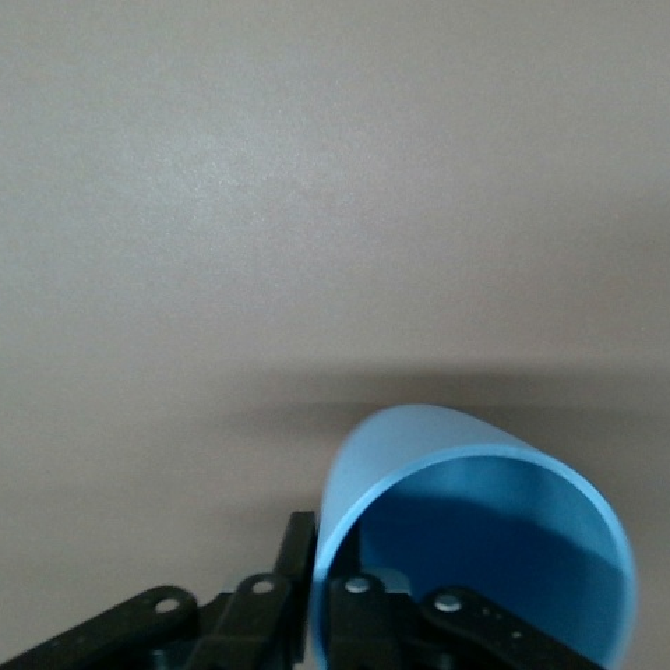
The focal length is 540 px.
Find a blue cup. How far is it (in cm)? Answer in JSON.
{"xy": [457, 503], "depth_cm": 21.0}
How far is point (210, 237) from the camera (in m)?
0.224
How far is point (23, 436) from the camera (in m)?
0.234
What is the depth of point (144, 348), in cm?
22.9
